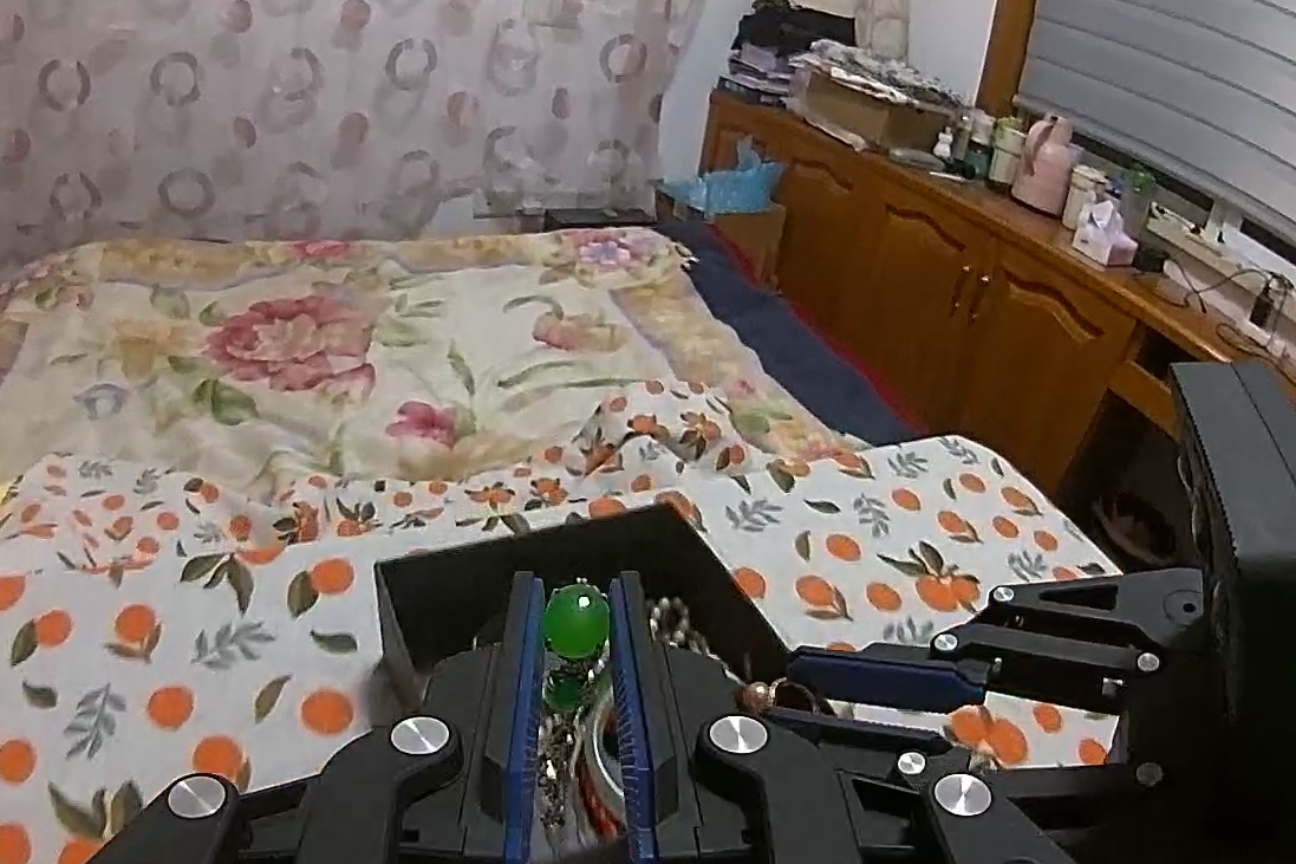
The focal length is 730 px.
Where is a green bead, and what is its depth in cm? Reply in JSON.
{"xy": [575, 625], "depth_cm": 12.3}
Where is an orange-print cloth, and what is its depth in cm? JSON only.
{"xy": [149, 625], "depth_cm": 27.2}
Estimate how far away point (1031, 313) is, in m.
1.270
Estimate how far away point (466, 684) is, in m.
0.092
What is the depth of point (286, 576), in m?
0.312
